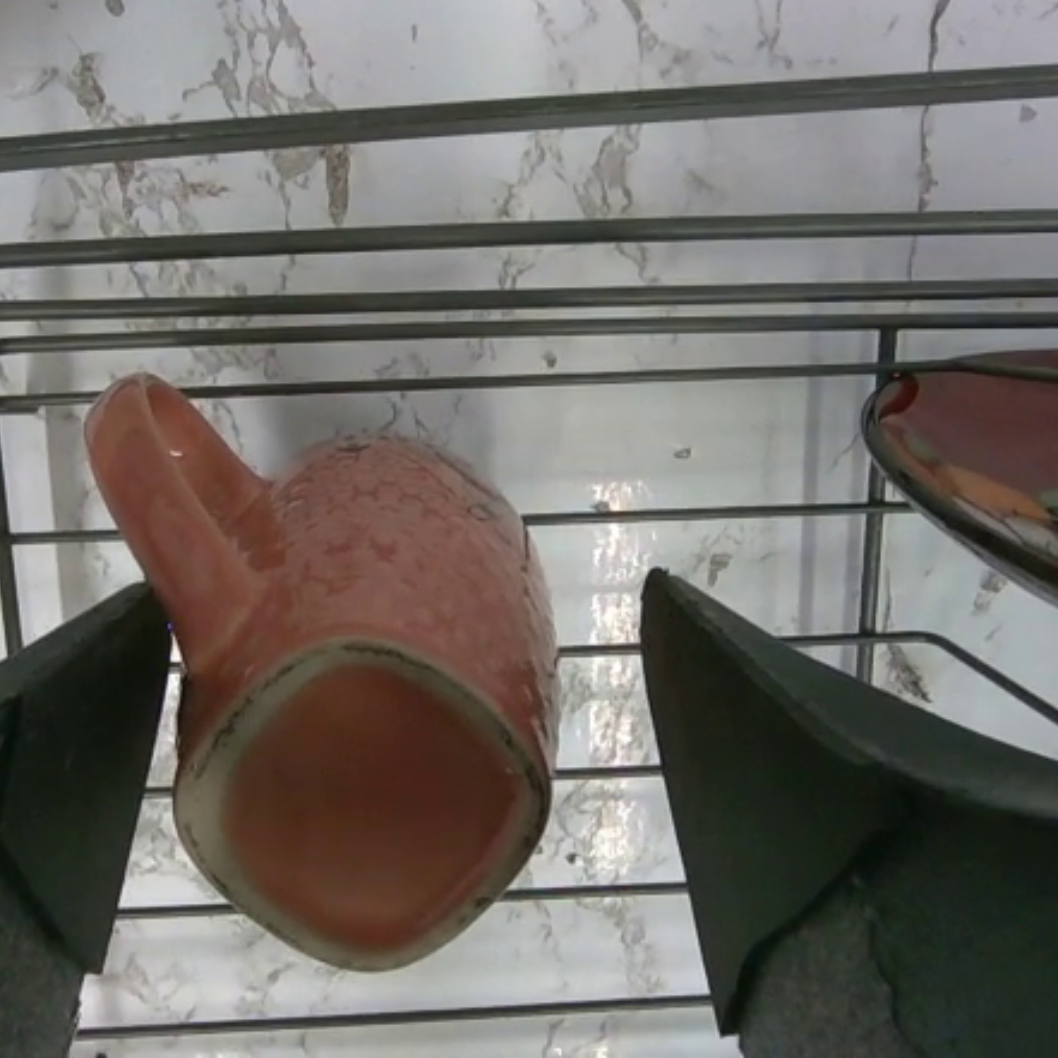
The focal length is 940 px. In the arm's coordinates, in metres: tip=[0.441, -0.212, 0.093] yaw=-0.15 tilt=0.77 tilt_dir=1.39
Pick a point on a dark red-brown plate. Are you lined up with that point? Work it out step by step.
Dark red-brown plate: at (1042, 476)
Going straight down, the gripper lands at: (404, 603)
Offset right in the image ≈ 0.096 m
Offset up in the image ≈ 0.021 m
Image right, in the arm's axes = (cos(yaw), sin(yaw)) = (cos(-0.15), sin(-0.15)) = (0.989, -0.149)
Image up, in the arm's axes = (-sin(yaw), cos(yaw)) = (0.149, 0.989)
Move = offset right * image right + offset up * image up = 0.096 * (0.989, -0.149) + 0.021 * (0.149, 0.989) = (0.098, 0.006) m
Goal = tip + move = (0.441, -0.212) + (0.098, 0.006) = (0.539, -0.206) m
Length of the move = sqrt(0.098^2 + 0.006^2) = 0.098 m
Lined up (within 0.02 m)? 0.098 >= 0.02, so no
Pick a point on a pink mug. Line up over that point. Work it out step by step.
Pink mug: at (356, 603)
Going straight down, the gripper lands at: (404, 603)
Offset right in the image ≈ -0.006 m
Offset up in the image ≈ 0.007 m
Image right, in the arm's axes = (cos(yaw), sin(yaw)) = (cos(-0.15), sin(-0.15)) = (0.989, -0.149)
Image up, in the arm's axes = (-sin(yaw), cos(yaw)) = (0.149, 0.989)
Move = offset right * image right + offset up * image up = -0.006 * (0.989, -0.149) + 0.007 * (0.149, 0.989) = (-0.005, 0.008) m
Goal = tip + move = (0.441, -0.212) + (-0.005, 0.008) = (0.436, -0.204) m
Length of the move = sqrt((-0.005)^2 + 0.008^2) = 0.009 m
Lined up already (within 0.02 m)? 0.009 < 0.02, so yes
